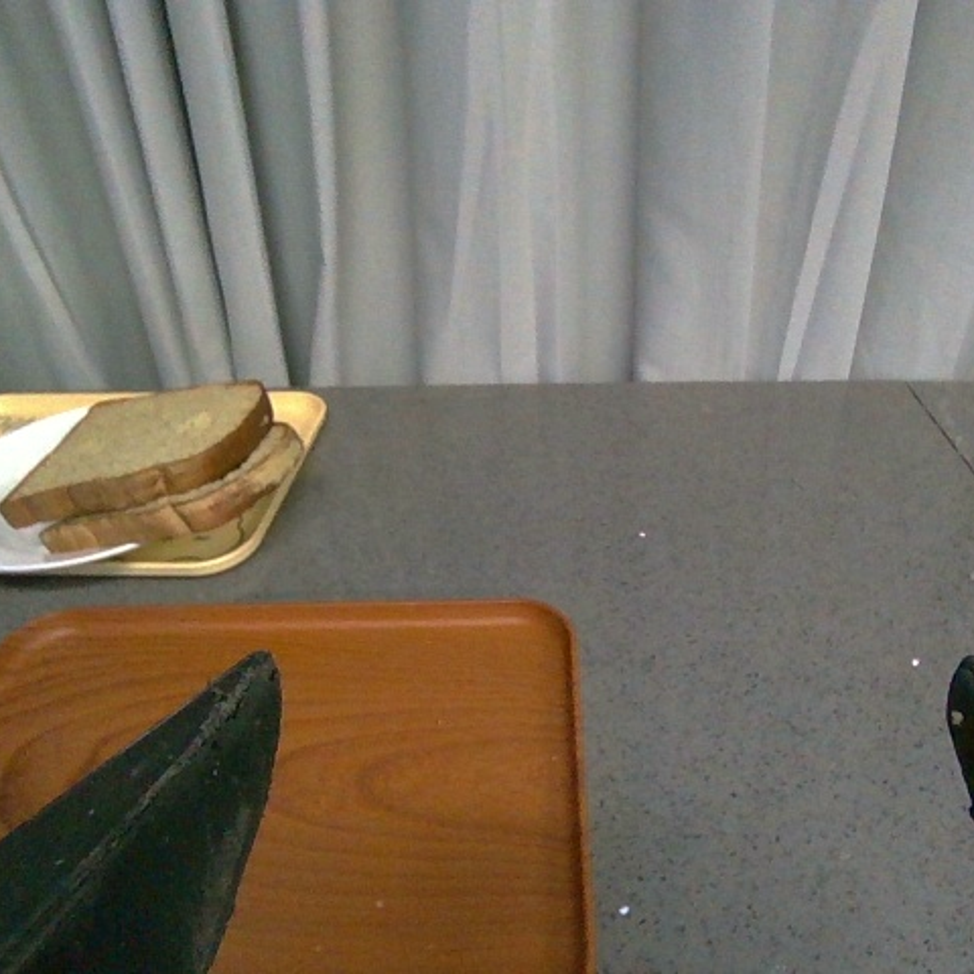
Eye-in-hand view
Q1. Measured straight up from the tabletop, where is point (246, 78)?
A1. Its height is 24.0 cm.

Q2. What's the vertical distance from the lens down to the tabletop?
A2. It's 30.8 cm up.

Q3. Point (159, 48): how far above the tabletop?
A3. Its height is 26.1 cm.

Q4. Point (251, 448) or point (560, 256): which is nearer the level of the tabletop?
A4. Point (251, 448) is lower.

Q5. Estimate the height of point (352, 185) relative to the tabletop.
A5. It's 16.7 cm up.

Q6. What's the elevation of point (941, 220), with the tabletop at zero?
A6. Its height is 14.4 cm.

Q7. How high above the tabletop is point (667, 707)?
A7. Its height is 0.0 cm.

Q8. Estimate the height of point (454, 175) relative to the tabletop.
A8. It's 17.8 cm up.

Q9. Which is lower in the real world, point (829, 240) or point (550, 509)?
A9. Point (550, 509) is lower.

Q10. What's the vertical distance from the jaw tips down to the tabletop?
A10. The drop is 23.3 cm.

